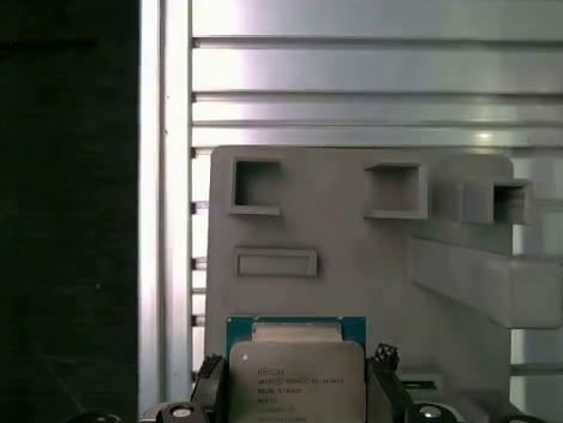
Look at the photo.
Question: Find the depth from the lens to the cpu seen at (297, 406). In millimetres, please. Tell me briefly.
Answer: Approximately 151 millimetres.

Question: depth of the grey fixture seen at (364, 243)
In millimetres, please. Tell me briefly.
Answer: Maybe 340 millimetres.

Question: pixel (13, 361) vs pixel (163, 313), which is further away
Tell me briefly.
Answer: Pixel (13, 361) is further.

